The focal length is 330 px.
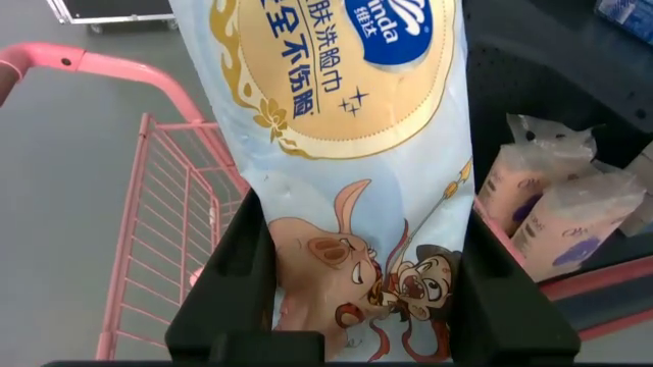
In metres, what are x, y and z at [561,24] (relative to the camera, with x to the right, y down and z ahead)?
(0.251, -0.176, 0.348)

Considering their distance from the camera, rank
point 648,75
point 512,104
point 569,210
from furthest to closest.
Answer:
point 512,104
point 569,210
point 648,75

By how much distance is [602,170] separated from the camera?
533 mm

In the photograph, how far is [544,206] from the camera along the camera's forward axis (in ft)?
1.63

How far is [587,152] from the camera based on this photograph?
21.25 inches

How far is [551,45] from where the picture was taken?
0.36 meters

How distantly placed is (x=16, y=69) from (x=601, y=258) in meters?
0.94

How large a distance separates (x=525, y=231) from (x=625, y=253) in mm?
268

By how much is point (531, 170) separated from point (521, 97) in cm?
19.5

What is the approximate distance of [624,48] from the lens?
0.31 m

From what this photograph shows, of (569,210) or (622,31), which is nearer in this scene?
(622,31)

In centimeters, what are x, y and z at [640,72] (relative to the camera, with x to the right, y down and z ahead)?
(27.6, -10.4, 28.8)

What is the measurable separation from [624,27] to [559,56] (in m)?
0.06

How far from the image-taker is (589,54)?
325 mm

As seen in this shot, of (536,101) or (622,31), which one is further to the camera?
(536,101)

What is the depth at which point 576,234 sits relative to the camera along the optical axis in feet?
1.62

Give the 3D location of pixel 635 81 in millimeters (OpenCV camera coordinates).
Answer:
(276, -98, 293)

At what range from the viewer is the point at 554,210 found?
48.2cm

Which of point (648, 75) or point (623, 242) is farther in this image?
point (623, 242)

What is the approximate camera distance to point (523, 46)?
1.305 feet

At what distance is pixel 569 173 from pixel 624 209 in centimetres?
8.5

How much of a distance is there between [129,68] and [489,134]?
2.155 feet

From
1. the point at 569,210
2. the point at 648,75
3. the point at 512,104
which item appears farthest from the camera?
the point at 512,104
